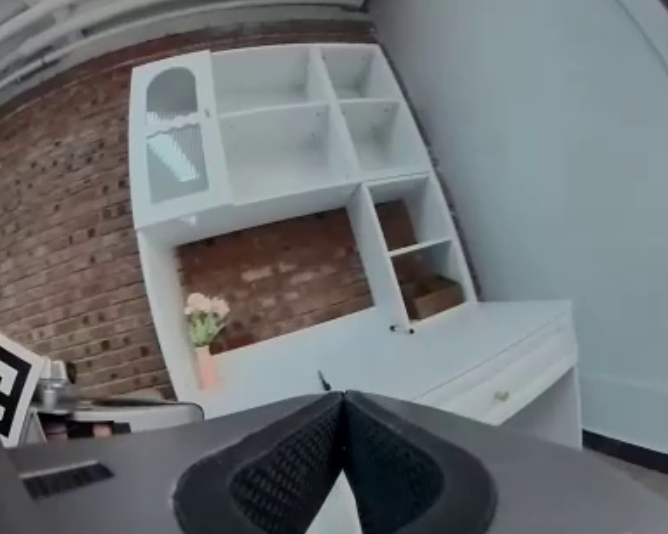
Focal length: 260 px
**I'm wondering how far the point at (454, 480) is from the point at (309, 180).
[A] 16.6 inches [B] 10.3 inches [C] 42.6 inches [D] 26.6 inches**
[C] 42.6 inches

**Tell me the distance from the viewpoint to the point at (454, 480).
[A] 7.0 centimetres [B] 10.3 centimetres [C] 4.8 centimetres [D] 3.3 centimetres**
[C] 4.8 centimetres

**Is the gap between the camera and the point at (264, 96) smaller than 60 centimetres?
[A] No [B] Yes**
[A] No

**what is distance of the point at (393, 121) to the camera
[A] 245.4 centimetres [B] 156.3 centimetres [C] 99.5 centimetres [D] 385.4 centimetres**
[C] 99.5 centimetres

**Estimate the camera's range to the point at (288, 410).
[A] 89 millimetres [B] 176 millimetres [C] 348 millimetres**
[A] 89 millimetres

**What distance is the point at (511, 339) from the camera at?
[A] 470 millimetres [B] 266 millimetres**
[A] 470 millimetres

